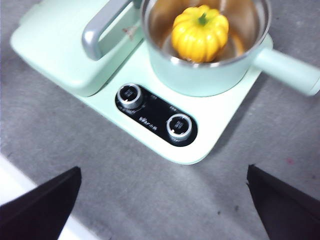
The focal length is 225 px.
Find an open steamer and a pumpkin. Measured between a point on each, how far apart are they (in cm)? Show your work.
Open steamer: pixel (210, 70), depth ~ 25.9 cm
Pumpkin: pixel (200, 33), depth ~ 30.5 cm
Offset across the image ~ 6.0 cm
Depth offset = 30.5 - 25.9 = 4.6 cm
Total distance = sqrt(offset across the image**2 + depth offset**2) = sqrt(6.0**2 + 4.6**2) = 7.6 cm
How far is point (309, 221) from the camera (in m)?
0.08
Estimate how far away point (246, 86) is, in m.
0.33
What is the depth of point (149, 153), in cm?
36.3
